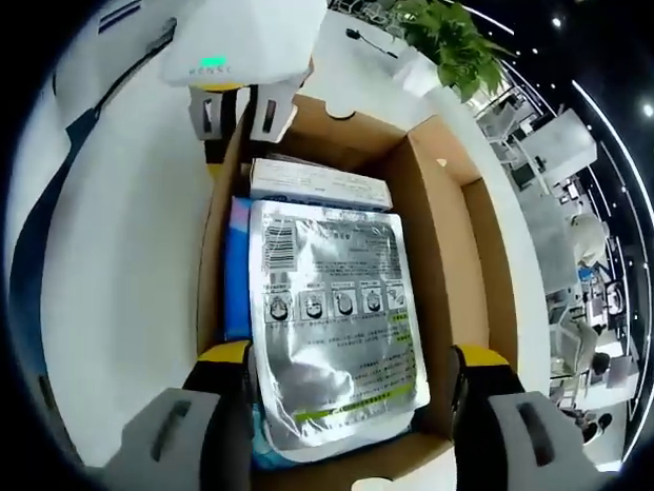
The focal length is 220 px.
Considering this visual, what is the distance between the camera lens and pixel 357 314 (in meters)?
0.136

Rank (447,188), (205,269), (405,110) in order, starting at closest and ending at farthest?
(205,269) < (447,188) < (405,110)

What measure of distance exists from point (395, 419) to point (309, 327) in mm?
94

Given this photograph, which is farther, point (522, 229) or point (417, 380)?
point (522, 229)

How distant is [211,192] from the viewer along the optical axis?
19.8 cm

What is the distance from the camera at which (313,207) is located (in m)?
0.152

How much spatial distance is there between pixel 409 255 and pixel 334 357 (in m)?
0.103

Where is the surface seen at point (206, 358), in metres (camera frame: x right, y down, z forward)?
(-0.058, 0.053, 0.084)

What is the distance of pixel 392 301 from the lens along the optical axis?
0.149 m

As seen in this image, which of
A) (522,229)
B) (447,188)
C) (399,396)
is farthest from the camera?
(522,229)

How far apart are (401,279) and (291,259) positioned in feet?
0.274

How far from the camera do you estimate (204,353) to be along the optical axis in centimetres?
8.9

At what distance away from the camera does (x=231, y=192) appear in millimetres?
142

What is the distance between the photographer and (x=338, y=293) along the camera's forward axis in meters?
0.136

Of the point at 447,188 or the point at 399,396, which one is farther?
the point at 447,188

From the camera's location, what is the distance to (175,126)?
0.667ft

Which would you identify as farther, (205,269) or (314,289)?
(314,289)

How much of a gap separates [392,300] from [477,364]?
81 mm

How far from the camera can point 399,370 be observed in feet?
0.429

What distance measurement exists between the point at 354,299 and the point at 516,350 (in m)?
0.232

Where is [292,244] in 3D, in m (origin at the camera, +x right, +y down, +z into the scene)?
(-0.021, 0.000, 0.136)

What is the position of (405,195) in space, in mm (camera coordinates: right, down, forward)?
(70, -45, 187)

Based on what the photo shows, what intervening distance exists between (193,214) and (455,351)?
230 millimetres
